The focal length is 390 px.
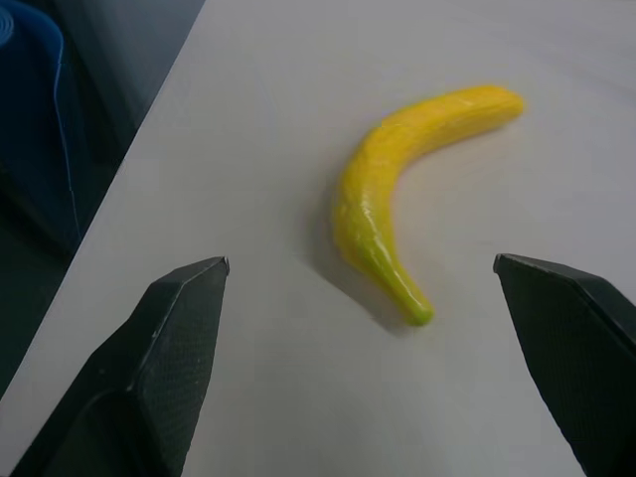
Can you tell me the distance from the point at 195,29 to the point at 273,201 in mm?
168

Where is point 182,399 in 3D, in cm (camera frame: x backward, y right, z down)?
(-6.9, -2.4, 2.8)

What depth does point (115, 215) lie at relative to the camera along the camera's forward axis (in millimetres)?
193

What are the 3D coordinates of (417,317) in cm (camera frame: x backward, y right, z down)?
(-16.1, 4.1, 3.2)

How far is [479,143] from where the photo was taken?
0.737ft

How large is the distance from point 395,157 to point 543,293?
4.82 inches

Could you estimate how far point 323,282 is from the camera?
7.05 inches

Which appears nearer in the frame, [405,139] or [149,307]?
[149,307]

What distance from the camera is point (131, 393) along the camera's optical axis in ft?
0.18

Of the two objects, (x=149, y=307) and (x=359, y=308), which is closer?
(x=149, y=307)

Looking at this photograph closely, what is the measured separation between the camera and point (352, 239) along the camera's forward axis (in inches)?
6.93

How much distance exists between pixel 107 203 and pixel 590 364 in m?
0.20

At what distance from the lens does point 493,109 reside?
217 mm

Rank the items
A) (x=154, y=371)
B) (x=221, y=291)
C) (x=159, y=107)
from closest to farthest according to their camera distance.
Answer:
(x=154, y=371), (x=221, y=291), (x=159, y=107)

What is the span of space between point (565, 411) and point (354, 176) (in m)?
0.13

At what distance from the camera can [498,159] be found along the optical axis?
0.22 meters

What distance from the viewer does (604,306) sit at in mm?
66

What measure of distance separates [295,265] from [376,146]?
7.0cm

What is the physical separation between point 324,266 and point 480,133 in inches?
4.97

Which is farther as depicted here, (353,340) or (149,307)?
(353,340)

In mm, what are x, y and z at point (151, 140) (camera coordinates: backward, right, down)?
(-220, -94, -56)

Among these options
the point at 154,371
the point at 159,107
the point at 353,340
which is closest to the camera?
the point at 154,371

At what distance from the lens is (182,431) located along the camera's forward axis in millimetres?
68
